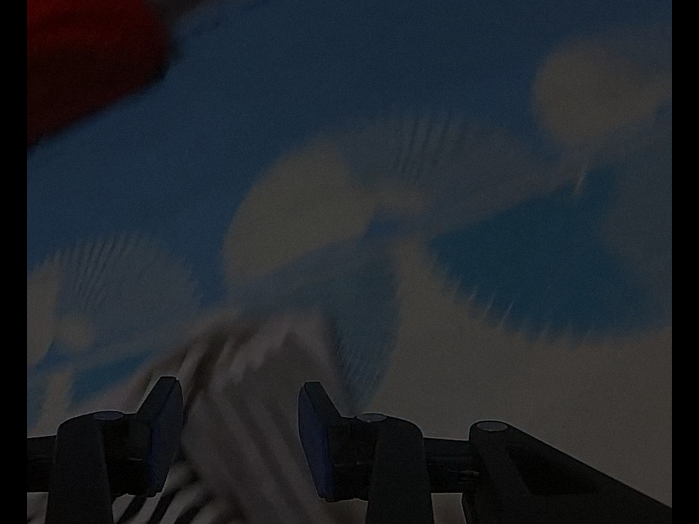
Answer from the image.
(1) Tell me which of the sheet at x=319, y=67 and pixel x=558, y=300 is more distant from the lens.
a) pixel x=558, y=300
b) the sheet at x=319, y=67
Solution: b
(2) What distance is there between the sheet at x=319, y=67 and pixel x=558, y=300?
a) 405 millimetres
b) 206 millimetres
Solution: a
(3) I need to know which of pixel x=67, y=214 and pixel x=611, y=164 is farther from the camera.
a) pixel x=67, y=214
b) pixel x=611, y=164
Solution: a
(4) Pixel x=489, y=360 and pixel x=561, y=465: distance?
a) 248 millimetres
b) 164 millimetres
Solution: a
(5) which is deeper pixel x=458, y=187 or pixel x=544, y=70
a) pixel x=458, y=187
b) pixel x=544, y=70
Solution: b
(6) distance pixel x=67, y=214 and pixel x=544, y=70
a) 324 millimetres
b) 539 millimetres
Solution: b
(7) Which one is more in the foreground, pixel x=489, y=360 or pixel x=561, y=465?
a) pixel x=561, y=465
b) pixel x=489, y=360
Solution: a
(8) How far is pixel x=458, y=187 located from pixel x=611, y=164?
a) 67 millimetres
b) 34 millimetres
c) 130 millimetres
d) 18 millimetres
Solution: c
